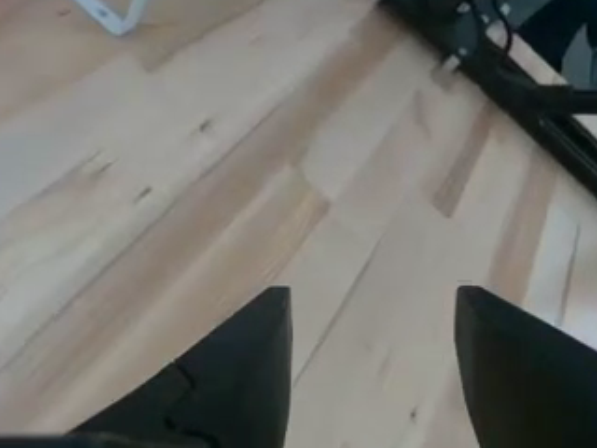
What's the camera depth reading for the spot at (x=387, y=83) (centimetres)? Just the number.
56.4
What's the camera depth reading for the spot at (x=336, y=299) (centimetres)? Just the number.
39.9
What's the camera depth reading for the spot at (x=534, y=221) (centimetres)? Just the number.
57.2
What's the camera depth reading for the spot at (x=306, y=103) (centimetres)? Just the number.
48.6
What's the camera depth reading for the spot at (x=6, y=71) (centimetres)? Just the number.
36.0
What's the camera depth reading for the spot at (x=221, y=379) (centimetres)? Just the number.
7.1
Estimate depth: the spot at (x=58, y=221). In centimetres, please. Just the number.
32.9
